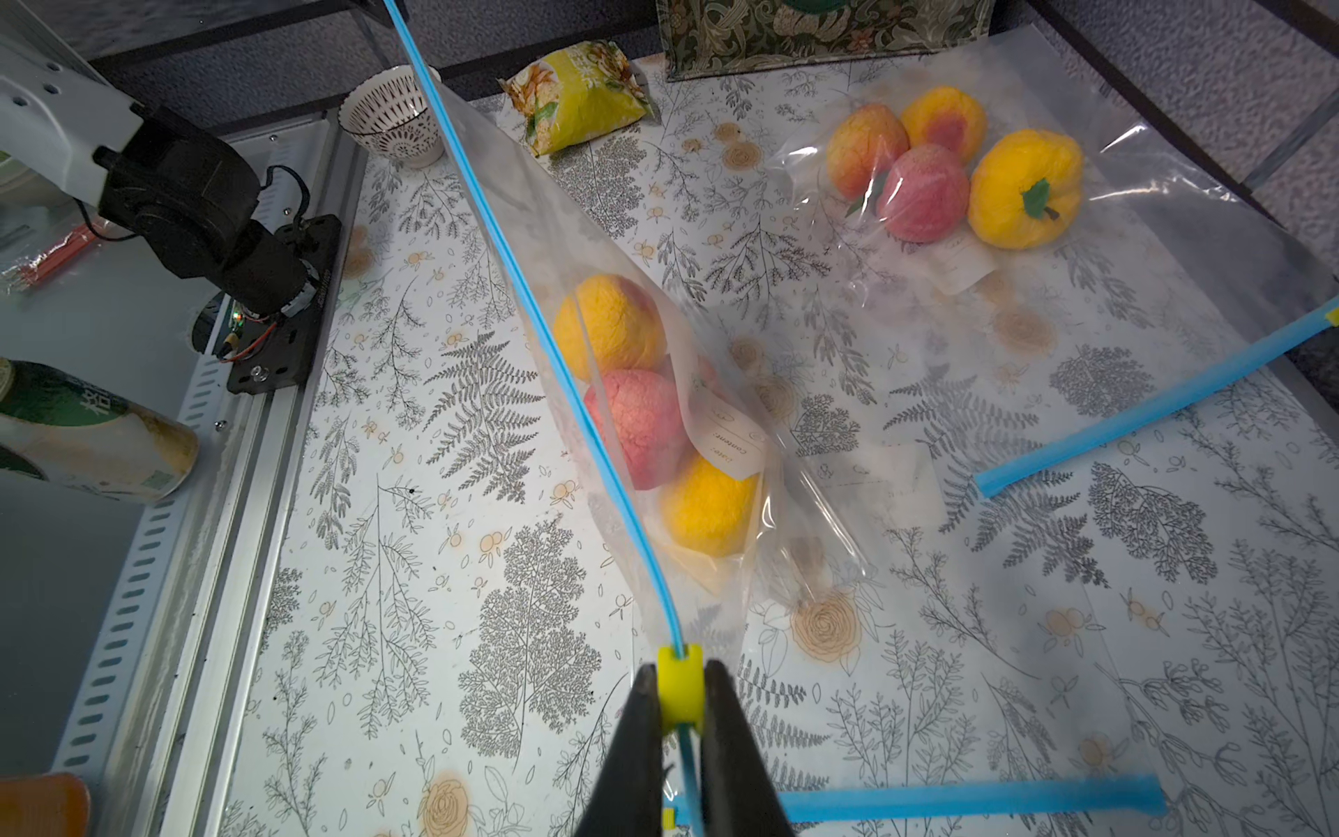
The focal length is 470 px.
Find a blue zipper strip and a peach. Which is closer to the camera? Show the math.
Blue zipper strip: pixel (992, 480), depth: about 29.2 cm
Peach: pixel (867, 144), depth: about 37.4 cm
Compare the depths: 29.2 < 37.4
Closer to the camera: blue zipper strip
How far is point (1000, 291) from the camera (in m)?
0.36
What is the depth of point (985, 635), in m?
0.27
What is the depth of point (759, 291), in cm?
39.6
